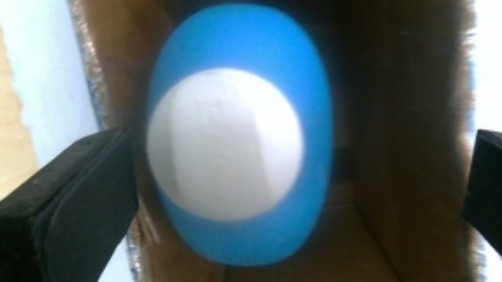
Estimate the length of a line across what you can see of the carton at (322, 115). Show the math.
Physical size ~ 9.8 cm
Opposite edges: (100, 117), (469, 115)
Apparent size = sqrt((469 - 100)**2 + (117 - 115)**2) = 369 px
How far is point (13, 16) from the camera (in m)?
0.261
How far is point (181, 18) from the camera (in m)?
0.189
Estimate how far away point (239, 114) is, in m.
0.095
